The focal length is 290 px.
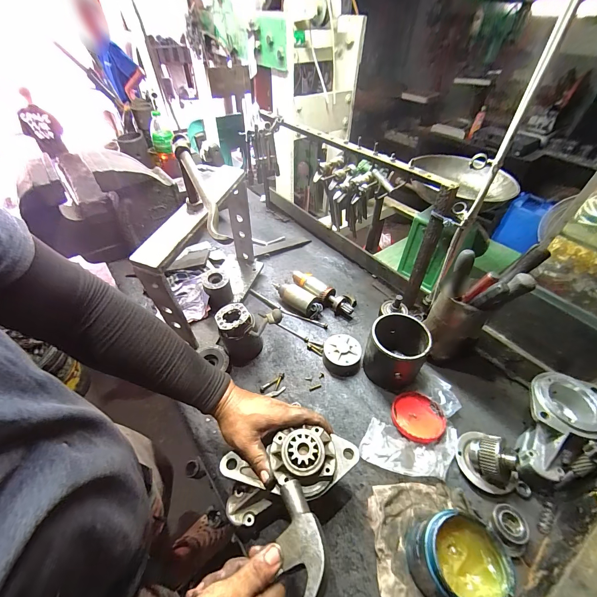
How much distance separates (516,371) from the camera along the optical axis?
0.593 metres

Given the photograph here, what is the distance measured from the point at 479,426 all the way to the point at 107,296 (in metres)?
0.640

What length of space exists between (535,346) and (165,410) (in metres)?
1.388

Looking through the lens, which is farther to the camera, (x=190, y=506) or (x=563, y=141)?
(x=563, y=141)

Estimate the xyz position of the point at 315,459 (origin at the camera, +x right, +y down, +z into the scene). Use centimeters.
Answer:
(2.2, 21.2, 38.4)

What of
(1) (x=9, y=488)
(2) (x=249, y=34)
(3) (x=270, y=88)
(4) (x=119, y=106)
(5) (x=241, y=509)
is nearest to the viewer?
(1) (x=9, y=488)

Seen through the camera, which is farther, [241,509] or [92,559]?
[241,509]

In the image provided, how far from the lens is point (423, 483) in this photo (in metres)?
0.461

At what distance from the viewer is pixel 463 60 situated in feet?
6.845

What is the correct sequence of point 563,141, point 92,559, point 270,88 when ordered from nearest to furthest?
point 92,559 → point 270,88 → point 563,141

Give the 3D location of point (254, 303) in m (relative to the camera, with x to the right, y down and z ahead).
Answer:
(-0.113, 0.014, 0.751)

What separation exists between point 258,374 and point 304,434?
0.731ft

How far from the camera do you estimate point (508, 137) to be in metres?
0.412

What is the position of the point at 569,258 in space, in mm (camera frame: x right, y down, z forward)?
(533, -79, 571)

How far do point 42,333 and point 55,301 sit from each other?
0.049 m

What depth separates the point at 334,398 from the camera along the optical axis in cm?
56.9

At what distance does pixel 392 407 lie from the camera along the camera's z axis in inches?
21.61

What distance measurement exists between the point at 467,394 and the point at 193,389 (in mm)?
513

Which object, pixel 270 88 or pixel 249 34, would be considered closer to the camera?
pixel 249 34

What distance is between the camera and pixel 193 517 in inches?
43.51

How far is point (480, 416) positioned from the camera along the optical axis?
54.5 cm

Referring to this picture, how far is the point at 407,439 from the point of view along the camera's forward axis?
0.509 metres

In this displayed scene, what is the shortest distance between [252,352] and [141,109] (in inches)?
48.08
